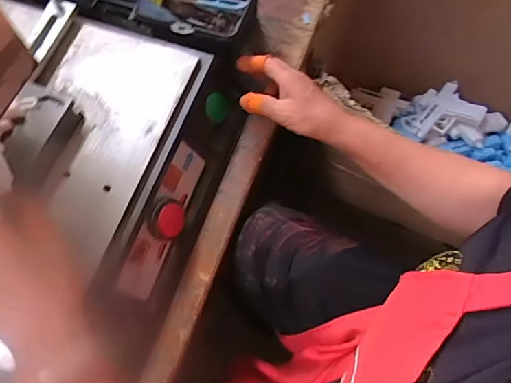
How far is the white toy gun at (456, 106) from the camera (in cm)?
94.3
